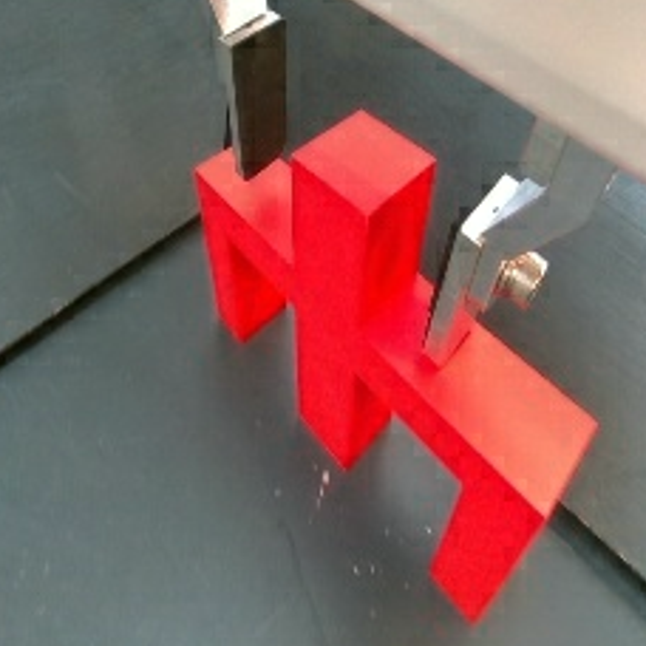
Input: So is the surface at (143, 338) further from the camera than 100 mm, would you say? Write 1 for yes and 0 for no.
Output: 1
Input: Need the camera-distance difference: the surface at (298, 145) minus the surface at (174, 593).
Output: approximately 93 mm
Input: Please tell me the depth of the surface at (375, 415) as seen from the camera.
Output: approximately 185 mm
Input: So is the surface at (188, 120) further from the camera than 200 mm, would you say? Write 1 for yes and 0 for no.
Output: 1
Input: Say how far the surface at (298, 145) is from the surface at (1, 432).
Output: approximately 183 mm
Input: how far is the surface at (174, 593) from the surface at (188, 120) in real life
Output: approximately 196 mm
